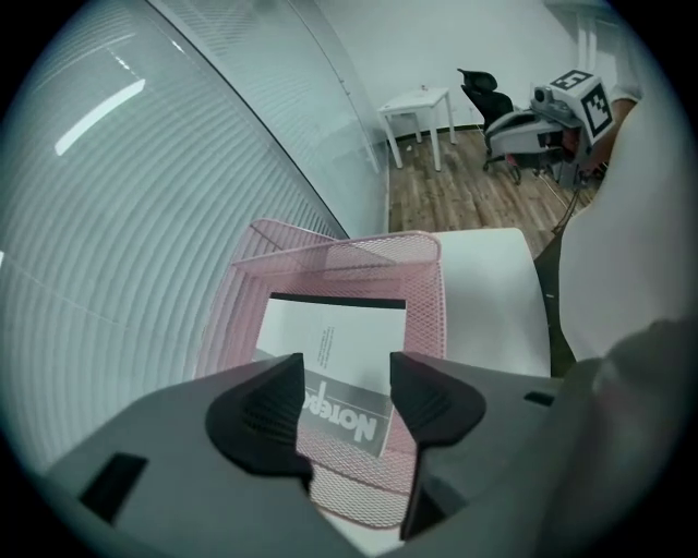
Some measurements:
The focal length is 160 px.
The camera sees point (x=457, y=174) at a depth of 152 centimeters.
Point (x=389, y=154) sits 219 centimeters from the camera.
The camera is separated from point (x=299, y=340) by 20 centimeters.
